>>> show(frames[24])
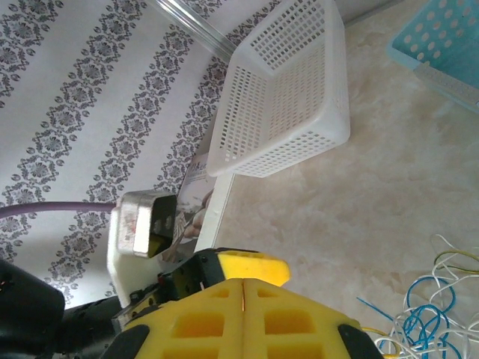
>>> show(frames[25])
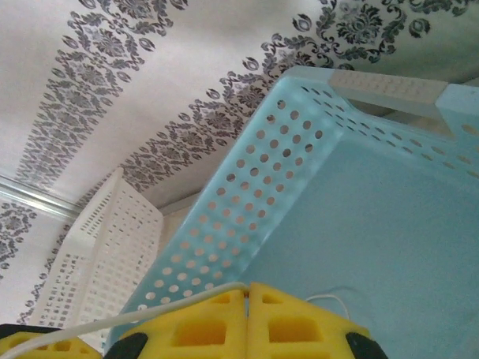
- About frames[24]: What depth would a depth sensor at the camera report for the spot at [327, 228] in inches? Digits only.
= 15.9
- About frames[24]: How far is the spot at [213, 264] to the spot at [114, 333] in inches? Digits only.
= 3.6
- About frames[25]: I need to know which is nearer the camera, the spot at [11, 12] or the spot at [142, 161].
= spot at [11, 12]
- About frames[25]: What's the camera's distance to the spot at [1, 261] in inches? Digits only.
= 26.2
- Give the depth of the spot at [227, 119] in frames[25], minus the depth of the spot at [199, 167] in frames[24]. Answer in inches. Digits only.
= -14.5
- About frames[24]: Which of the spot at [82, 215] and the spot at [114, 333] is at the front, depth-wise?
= spot at [114, 333]
